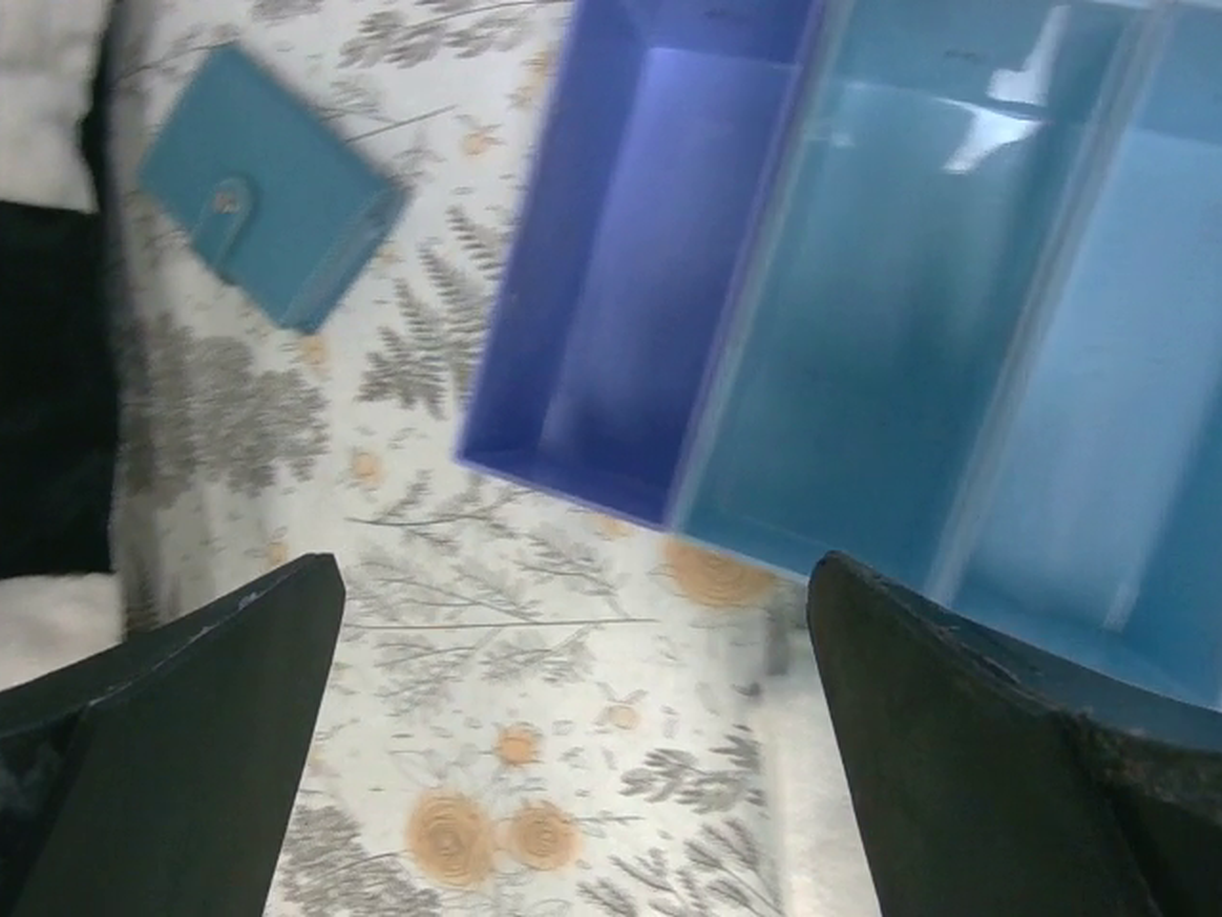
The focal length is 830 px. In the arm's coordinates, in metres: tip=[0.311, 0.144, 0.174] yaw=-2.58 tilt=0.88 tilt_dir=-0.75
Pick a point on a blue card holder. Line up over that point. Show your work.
Blue card holder: pixel (283, 205)
Spot straight below the gripper: (674, 520)
Gap right in the image ~ -0.169 m
Gap up in the image ~ 0.120 m
Image right, in the arm's axes = (cos(yaw), sin(yaw)) = (cos(-2.58), sin(-2.58)) = (-0.846, -0.533)
Image up, in the arm's axes = (-sin(yaw), cos(yaw)) = (0.533, -0.846)
Move = gap right * image right + gap up * image up = -0.169 * (-0.846, -0.533) + 0.120 * (0.533, -0.846) = (0.207, -0.011) m
Goal = tip + move = (0.311, 0.144) + (0.207, -0.011) = (0.518, 0.133) m
Length of the move = sqrt(0.207**2 + (-0.011)**2) = 0.207 m
Already lined up (within 0.02 m)? 0.207 >= 0.02, so no
